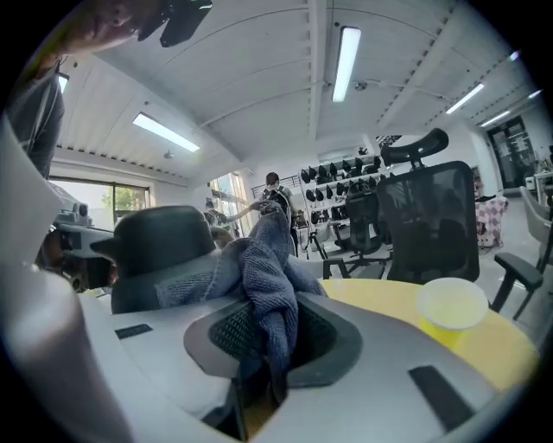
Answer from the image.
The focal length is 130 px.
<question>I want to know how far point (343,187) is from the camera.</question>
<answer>2.32 m</answer>
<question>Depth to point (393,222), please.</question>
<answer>0.52 m</answer>
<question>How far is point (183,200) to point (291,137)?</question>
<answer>3.45 m</answer>
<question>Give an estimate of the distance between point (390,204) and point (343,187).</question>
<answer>2.02 m</answer>
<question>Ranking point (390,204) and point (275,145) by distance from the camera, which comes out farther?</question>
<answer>point (275,145)</answer>
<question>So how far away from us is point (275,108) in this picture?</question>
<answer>1.86 m</answer>
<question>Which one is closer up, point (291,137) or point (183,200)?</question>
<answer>point (291,137)</answer>
